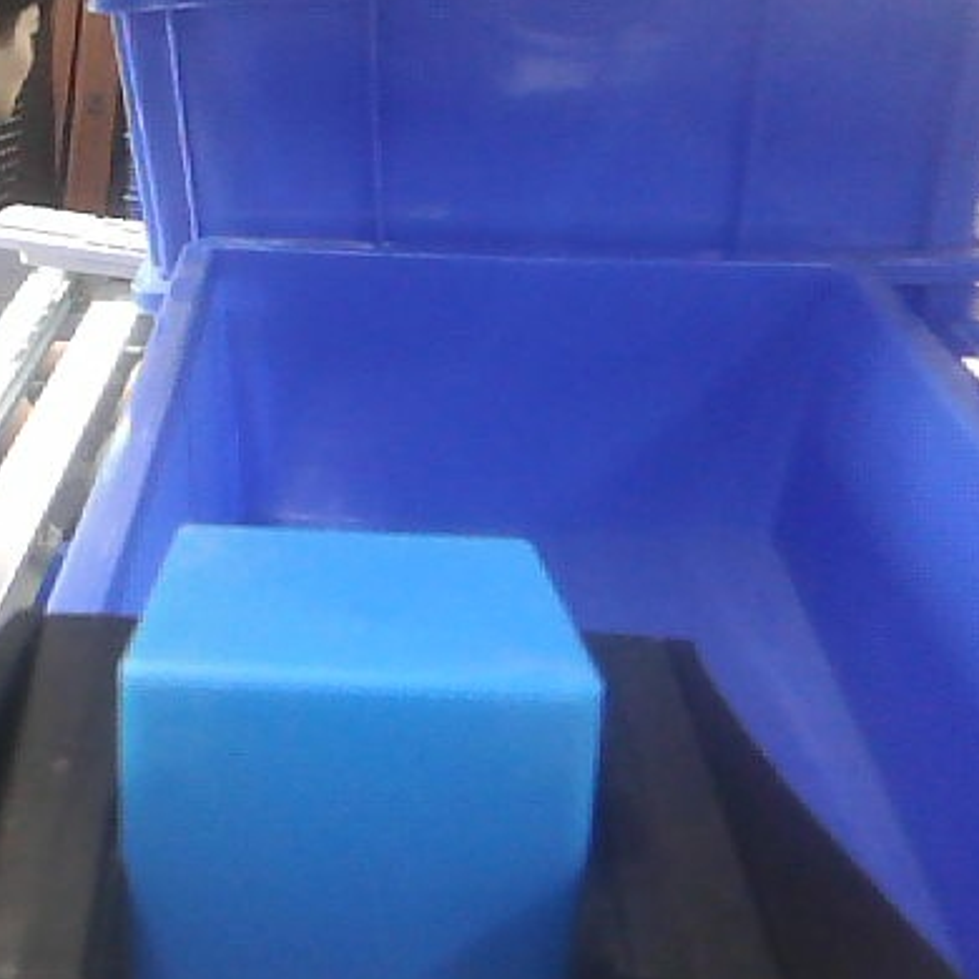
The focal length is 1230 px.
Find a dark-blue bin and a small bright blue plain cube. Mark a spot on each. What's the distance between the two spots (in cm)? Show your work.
Dark-blue bin: pixel (726, 76), depth ≈ 60.7 cm
Small bright blue plain cube: pixel (362, 714), depth ≈ 8.7 cm
Offset in the image plane ≈ 28.1 cm
Depth offset = 60.7 - 8.7 = 52.0 cm
Straight-line distance = √(offset in the image plane² + depth offset²) = √(28.1² + 52.0²) = 59.1 cm
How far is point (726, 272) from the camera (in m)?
0.624
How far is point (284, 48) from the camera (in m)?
0.611
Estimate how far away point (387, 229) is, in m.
0.655
